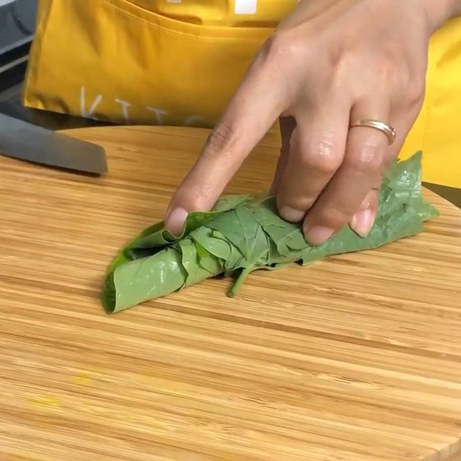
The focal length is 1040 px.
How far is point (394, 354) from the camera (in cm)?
43.4
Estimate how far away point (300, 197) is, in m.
0.469
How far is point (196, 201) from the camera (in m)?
0.463
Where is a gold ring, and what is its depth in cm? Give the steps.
Position in the image: (377, 127)
Edges: (356, 120), (395, 134)
Size in the image = sqrt((395 - 356)**2 + (134 - 120)**2) = 41 px
Real size ~ 1.8 cm
Distance from the camera = focal length * real size / size in the image = 1040 * 1.8 / 41 = 45.7 cm
